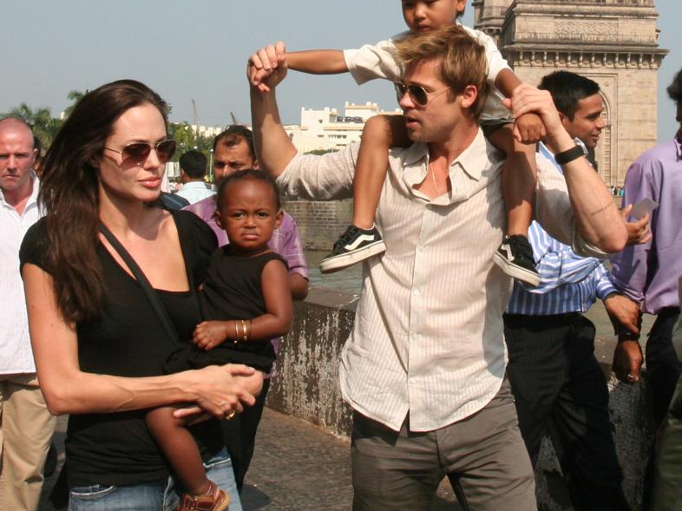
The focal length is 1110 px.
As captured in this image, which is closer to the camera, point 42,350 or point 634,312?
point 42,350

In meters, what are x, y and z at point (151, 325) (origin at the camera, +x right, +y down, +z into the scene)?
(-0.52, 0.19, 3.05)

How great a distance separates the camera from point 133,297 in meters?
3.02

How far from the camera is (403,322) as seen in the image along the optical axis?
3.35m

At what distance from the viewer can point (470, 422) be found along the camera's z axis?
10.9 feet

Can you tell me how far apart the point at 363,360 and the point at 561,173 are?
0.92 meters

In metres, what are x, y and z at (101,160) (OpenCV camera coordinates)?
(-0.67, -0.26, 3.10)

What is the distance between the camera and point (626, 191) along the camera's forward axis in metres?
4.81

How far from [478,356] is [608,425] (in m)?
1.55

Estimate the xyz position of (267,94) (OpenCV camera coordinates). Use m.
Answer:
(-0.23, -0.51, 3.55)

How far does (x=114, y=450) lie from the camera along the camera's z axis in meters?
2.99

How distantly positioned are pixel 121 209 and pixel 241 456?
1228mm

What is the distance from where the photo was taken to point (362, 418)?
3438 millimetres

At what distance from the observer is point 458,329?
10.9ft

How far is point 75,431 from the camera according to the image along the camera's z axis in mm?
3049

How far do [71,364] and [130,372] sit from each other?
161 millimetres

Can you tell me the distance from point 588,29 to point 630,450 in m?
68.1

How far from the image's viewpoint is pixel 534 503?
11.0 ft

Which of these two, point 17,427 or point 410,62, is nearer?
point 410,62

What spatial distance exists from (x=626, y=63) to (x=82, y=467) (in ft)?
231

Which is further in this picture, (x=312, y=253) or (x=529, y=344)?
(x=312, y=253)

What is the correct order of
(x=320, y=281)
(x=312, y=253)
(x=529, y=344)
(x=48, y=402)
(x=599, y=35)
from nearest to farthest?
(x=48, y=402), (x=529, y=344), (x=320, y=281), (x=312, y=253), (x=599, y=35)

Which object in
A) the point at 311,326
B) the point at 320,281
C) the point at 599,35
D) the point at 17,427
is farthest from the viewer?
the point at 599,35
